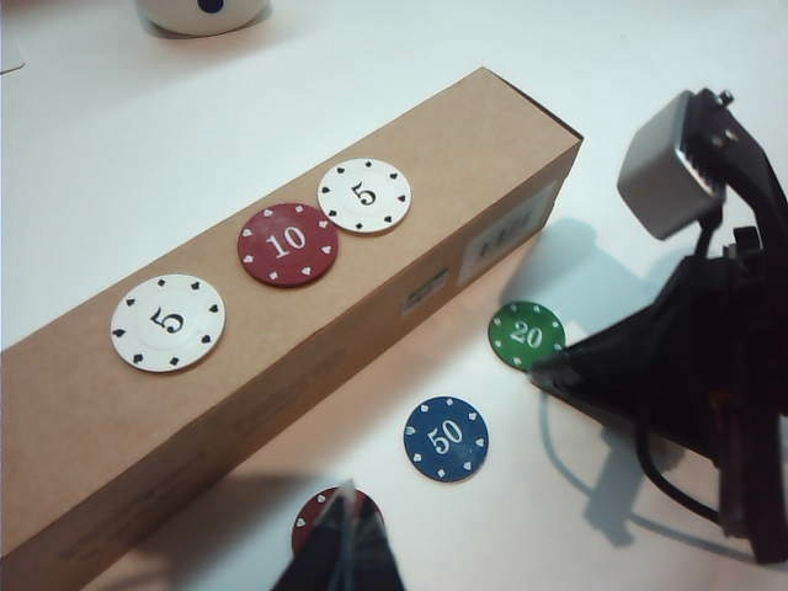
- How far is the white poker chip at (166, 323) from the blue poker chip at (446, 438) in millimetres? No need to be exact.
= 128
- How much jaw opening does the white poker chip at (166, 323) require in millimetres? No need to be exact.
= 38
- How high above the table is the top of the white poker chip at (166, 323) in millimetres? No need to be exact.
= 69
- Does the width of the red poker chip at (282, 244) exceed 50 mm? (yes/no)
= No
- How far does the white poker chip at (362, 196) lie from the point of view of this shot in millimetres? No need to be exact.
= 230
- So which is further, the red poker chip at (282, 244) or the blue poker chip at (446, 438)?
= blue poker chip
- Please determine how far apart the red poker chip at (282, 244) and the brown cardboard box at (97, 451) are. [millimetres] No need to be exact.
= 93
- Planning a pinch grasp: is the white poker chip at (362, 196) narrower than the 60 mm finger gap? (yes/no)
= Yes
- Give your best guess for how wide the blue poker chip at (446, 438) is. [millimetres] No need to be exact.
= 38
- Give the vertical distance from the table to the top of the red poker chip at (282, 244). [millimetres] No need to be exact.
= 69
